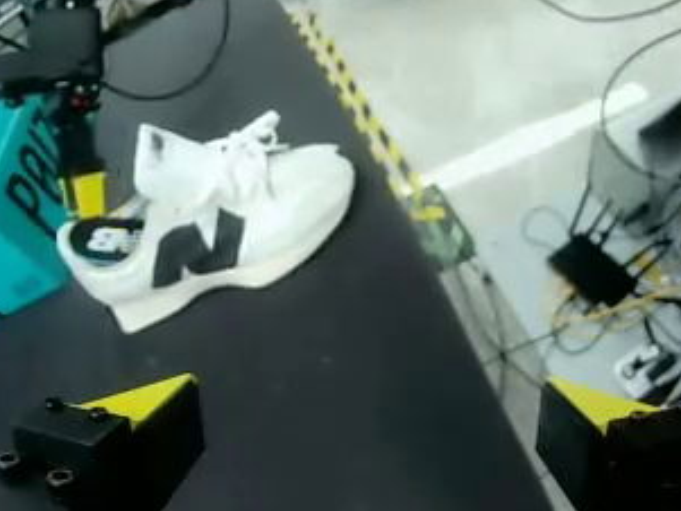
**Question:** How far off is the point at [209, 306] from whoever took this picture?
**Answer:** Approximately 17.8 inches.

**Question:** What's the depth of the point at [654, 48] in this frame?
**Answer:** Approximately 60.0 inches.

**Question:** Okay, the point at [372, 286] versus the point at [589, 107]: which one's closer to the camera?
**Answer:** The point at [372, 286].

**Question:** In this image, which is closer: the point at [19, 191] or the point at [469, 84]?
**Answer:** The point at [19, 191].

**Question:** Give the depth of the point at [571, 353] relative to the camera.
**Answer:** Approximately 36.5 inches.

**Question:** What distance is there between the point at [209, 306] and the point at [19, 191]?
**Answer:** Approximately 11.5 inches.

